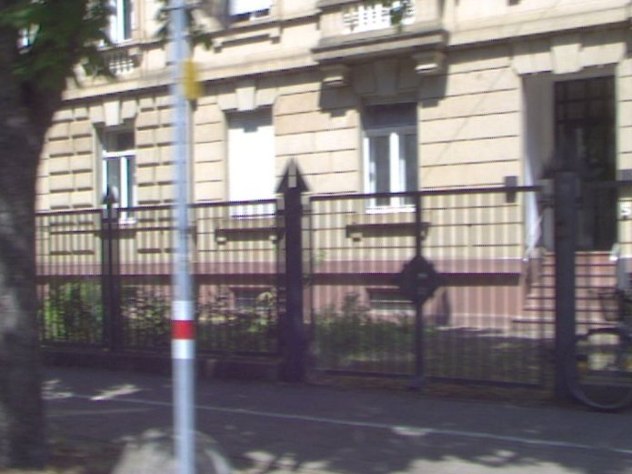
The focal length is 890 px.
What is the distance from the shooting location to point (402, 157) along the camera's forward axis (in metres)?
16.1

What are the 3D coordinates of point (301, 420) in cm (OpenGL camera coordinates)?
(-14, -154, -773)

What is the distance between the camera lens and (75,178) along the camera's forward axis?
759 inches

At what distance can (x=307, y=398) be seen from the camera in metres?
8.77

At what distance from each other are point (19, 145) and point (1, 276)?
0.88 m

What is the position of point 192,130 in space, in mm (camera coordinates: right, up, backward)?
(-2475, 2031, -17829)

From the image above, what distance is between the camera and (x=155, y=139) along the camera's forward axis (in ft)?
59.6

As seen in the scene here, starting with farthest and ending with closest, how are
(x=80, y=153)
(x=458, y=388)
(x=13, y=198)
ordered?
(x=80, y=153)
(x=458, y=388)
(x=13, y=198)

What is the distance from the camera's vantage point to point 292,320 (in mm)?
9674

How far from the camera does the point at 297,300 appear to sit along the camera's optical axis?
9.71m

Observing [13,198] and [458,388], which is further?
[458,388]

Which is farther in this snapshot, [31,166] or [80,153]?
[80,153]

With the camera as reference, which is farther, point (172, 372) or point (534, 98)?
point (534, 98)

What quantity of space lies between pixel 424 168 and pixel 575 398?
7.62 meters

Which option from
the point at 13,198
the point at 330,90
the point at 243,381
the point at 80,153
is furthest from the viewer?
the point at 80,153

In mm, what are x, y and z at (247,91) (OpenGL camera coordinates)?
(-1315, 2688, -17191)

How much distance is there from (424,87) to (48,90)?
997 centimetres

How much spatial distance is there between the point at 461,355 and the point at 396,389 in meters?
2.60

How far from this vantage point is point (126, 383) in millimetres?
9886

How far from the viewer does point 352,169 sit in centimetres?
1607

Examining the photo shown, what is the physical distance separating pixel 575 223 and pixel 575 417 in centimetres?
168

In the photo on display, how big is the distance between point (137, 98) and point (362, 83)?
5.09 m

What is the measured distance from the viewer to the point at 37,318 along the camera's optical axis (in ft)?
19.9
